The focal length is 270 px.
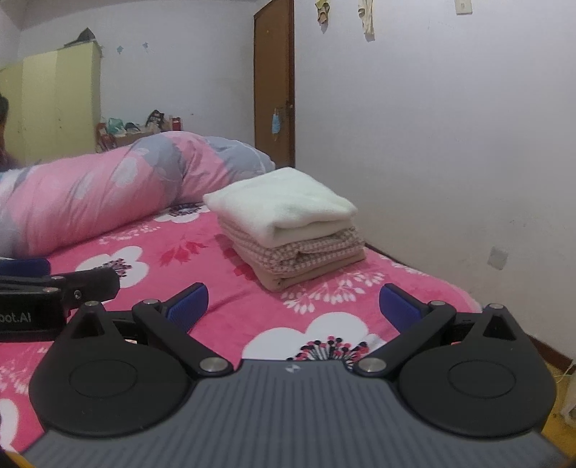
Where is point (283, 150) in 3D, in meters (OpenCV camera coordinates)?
(-0.093, -0.647, 2.302)

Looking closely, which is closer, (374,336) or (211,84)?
(374,336)

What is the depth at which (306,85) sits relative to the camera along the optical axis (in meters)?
1.861

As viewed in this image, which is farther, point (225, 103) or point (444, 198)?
point (225, 103)

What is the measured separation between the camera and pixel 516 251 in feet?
2.716

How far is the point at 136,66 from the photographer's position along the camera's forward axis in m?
1.958

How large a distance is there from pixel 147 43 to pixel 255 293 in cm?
276.4

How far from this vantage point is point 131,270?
0.558 metres

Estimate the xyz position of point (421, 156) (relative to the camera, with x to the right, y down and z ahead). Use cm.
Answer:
(62.1, -33.2, 118.2)

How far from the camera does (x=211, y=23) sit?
2140 mm

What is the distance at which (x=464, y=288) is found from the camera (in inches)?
43.04

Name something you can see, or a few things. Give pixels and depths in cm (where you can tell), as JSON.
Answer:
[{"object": "pink flowered bed", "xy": [201, 266], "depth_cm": 59.0}, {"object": "yellow wardrobe", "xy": [53, 108]}]

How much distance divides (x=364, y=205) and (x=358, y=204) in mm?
53

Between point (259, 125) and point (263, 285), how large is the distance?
2463 mm

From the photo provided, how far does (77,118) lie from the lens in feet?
5.055

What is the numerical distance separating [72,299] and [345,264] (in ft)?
1.690

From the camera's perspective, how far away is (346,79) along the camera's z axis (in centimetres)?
147.7

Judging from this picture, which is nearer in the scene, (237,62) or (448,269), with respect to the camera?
(448,269)
